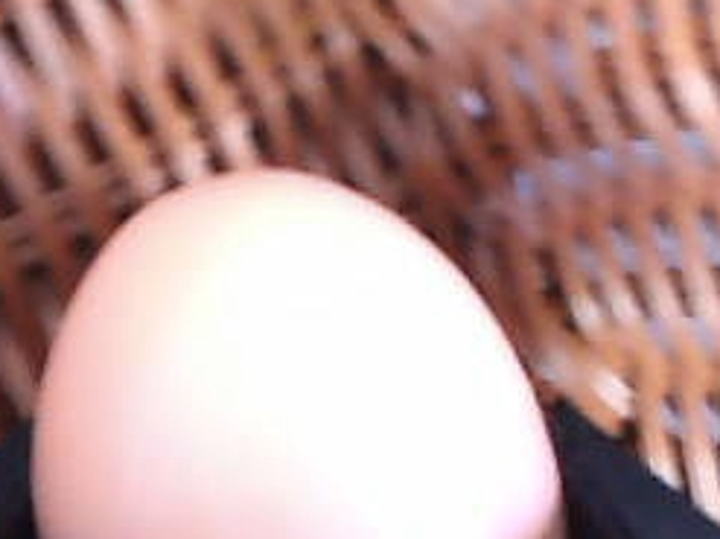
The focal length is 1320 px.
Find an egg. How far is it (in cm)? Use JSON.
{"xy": [301, 508], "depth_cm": 8.9}
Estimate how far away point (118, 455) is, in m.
0.093
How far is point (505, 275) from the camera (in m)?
0.147
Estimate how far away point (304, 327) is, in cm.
9.6
